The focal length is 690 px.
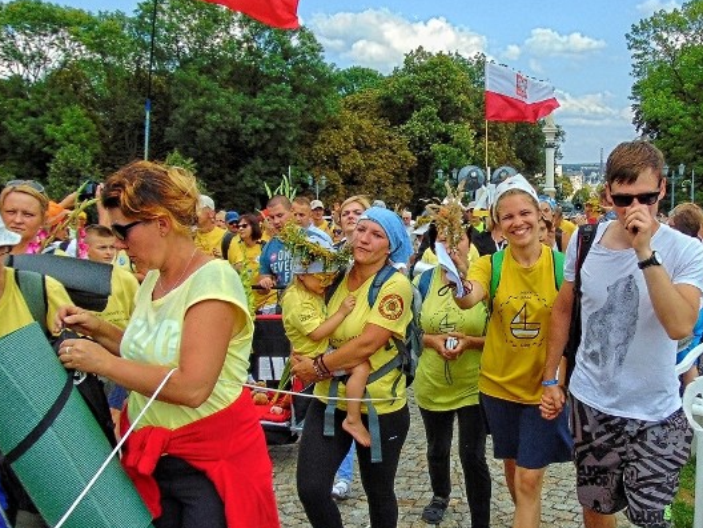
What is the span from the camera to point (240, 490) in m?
2.31

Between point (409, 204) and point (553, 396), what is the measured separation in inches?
1760

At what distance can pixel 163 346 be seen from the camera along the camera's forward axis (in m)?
2.23

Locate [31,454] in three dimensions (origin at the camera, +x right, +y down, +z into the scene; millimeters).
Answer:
(-936, 561, 2070)

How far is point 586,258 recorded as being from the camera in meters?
2.96

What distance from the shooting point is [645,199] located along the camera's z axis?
2.60 m

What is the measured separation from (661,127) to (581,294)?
4985 cm

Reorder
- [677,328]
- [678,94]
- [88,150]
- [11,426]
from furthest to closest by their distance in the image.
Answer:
[678,94] → [88,150] → [677,328] → [11,426]

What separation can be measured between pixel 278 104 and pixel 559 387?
3730 centimetres

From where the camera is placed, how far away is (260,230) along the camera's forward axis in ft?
28.6

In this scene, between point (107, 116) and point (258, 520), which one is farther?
point (107, 116)

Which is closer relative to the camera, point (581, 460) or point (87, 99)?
point (581, 460)

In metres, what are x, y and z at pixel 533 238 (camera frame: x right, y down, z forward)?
(0.92, -0.13, 3.43)

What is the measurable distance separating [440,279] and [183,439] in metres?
2.13

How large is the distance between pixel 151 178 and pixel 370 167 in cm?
4103

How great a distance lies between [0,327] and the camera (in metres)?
2.61

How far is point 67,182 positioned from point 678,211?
3618 centimetres

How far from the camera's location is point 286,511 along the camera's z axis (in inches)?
184

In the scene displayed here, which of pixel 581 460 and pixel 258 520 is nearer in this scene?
pixel 258 520

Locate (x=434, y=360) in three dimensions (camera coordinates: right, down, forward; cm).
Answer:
(49, 57, 399)

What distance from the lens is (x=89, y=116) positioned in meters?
42.6

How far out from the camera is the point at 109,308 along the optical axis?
9.57 feet

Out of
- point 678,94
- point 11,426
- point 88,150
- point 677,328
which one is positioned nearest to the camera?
point 11,426
